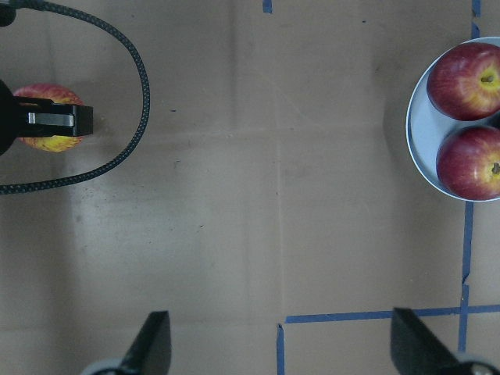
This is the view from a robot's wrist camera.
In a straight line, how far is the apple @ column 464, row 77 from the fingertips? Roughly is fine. It's 32 cm.
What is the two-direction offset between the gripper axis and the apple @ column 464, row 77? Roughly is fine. Shift 19 cm to the right and 14 cm up.
